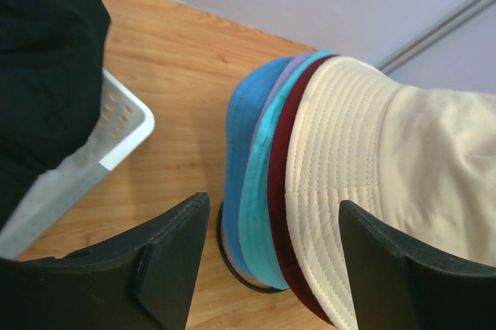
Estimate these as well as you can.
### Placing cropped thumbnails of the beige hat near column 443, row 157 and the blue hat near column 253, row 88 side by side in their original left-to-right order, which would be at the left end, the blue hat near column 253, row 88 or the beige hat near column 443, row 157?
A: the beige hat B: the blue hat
B: the blue hat

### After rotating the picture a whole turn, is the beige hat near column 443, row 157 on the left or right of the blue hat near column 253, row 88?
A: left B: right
B: right

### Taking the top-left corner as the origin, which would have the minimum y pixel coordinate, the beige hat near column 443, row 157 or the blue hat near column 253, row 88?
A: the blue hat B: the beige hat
A: the blue hat

